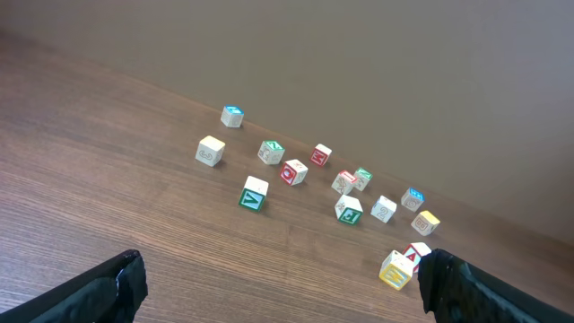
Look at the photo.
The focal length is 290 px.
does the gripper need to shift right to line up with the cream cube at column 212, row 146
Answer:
no
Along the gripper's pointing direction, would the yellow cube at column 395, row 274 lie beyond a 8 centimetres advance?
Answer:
yes
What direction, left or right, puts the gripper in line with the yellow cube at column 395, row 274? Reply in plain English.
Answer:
Right, that's it.
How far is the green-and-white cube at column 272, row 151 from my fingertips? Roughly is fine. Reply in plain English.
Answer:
40 centimetres.
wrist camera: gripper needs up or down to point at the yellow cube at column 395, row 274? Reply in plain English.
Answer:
Down, in its own frame.
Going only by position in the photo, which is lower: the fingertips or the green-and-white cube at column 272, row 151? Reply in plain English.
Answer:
The fingertips are lower in the photo.
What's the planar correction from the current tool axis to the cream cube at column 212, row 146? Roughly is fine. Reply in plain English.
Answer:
Move the gripper 11 centimetres left and 9 centimetres down.
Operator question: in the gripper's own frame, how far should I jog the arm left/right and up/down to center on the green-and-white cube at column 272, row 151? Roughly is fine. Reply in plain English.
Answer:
You'd move 3 centimetres left and 13 centimetres down.
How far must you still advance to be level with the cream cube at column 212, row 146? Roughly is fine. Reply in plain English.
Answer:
Estimated 32 centimetres.
